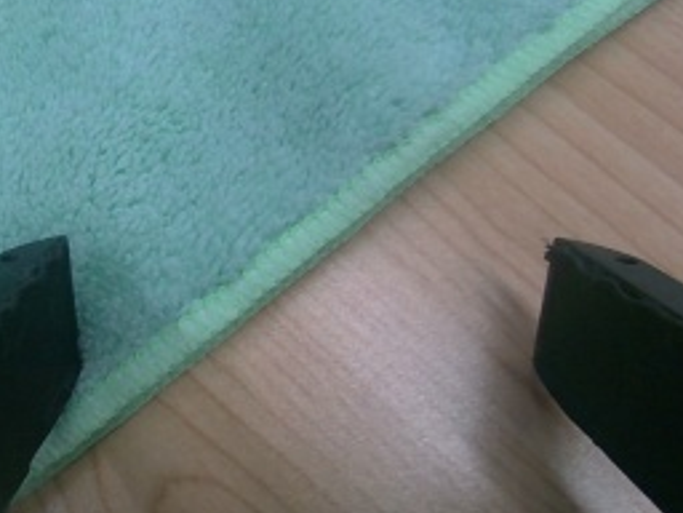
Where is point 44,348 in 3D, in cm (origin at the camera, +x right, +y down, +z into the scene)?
(-4.0, 1.2, 7.3)

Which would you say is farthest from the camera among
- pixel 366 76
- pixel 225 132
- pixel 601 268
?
pixel 366 76

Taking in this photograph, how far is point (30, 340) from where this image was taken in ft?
0.230

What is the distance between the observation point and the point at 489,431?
0.337 feet

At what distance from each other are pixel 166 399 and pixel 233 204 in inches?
1.41

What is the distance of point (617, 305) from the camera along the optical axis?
77mm

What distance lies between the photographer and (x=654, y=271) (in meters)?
0.081

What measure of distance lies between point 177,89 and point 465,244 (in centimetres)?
6.2

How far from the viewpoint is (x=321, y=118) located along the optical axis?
11.8 centimetres

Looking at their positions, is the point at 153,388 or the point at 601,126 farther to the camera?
the point at 601,126

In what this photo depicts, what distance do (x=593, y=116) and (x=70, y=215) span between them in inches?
4.23

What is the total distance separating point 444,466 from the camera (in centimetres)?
10.0

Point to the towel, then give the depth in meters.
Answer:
(225,86), 0.106 meters

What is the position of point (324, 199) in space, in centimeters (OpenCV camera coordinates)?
(-0.4, -1.1, 11.3)

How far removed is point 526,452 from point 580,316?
31mm

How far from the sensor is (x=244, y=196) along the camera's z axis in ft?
0.320

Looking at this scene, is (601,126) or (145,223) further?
(601,126)

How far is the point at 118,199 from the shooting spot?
3.76 inches
